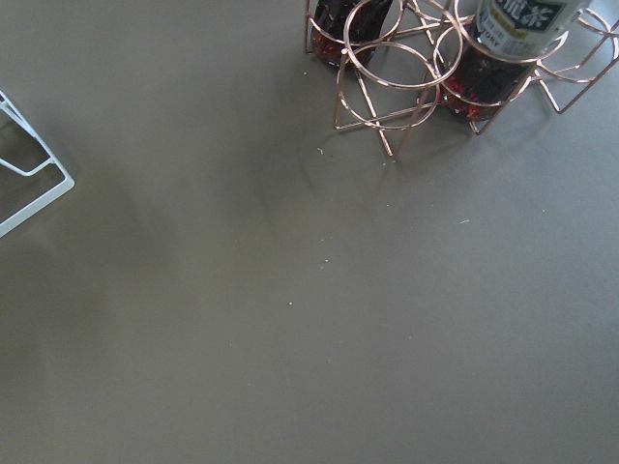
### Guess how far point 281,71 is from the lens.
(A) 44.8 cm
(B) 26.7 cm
A

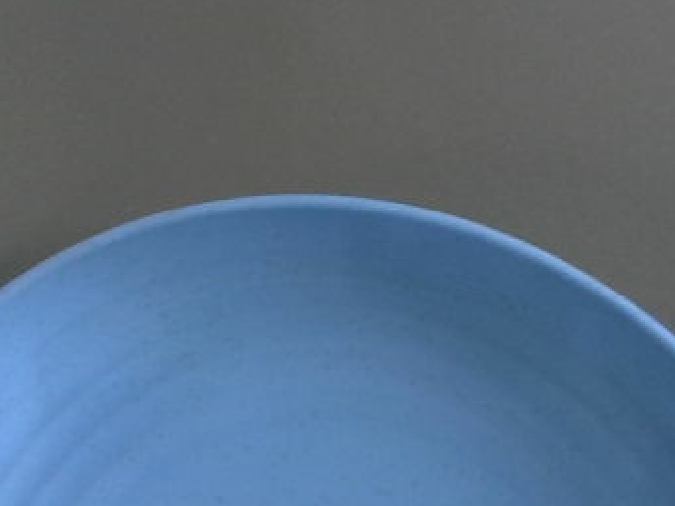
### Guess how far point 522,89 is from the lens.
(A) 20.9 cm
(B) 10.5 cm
A

